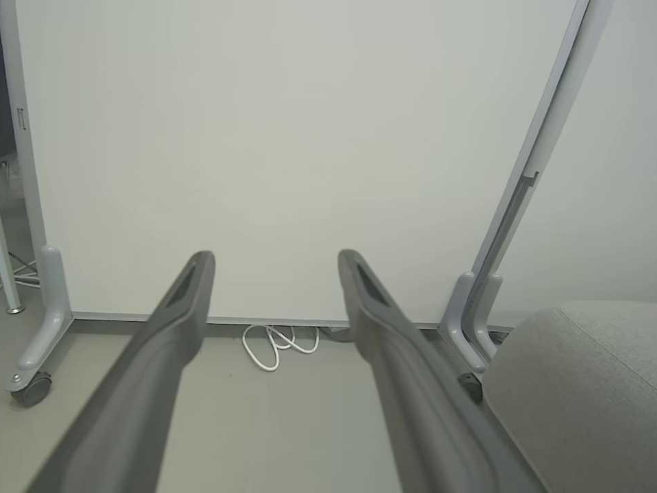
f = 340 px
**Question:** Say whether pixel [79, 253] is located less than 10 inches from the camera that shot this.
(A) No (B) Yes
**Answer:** (A)

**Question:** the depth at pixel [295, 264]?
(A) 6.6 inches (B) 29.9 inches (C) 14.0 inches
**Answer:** (B)

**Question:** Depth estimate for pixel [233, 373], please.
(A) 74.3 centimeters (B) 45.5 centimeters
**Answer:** (A)

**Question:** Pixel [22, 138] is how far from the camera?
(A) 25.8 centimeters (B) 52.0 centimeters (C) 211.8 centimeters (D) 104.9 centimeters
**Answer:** (B)

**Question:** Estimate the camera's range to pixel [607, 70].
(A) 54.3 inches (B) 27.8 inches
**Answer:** (B)

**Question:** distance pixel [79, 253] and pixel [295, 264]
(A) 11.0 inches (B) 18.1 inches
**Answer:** (B)

